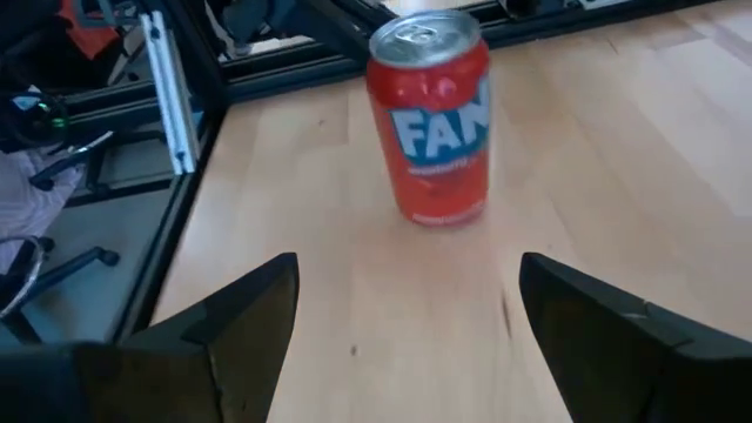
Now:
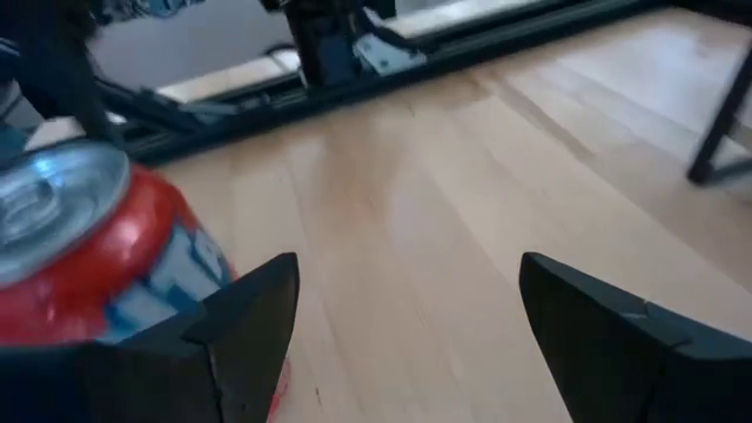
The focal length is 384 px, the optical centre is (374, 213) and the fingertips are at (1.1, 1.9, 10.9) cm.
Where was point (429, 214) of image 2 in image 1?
[637, 136]
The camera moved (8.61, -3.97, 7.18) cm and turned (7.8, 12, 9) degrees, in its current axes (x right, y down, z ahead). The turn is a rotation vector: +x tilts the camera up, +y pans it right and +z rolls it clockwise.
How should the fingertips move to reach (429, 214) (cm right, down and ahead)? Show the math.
Same point in image 1: (637, 136)
Lens distortion: small
Without the rotation = (637, 136) rotated by (-7.8, -12, -9) degrees = (519, 165)
Parallax in x = 519 − 429 = 90 px
Pixels from centre = 519 − 374 = 145 px
Depth = (focal length × move right − pixels from centre × move ahead) ÷ parallax = (384 × 8.61 − 145 × 7.18) ÷ 90 = (3306.24 − 1041.1) ÷ 90 = 2265.14 ÷ 90 = 25.2 cm
Right of the camera = (x − centre x) × depth ÷ focal length = (429 − 374) × 25.2 ÷ 384 = 3.6 cm
Down from the camera = (y − centre y) × depth ÷ focal length = (214 − 213) × 25.2 ÷ 384 = 0.1 cm
Offset = (right, down, depth) − fingertips = (3.6, 0.1, 25.2) − (1.1, 1.9, 10.9) = (2.5, -1.8, 14.3) cm
Between the fingers? no
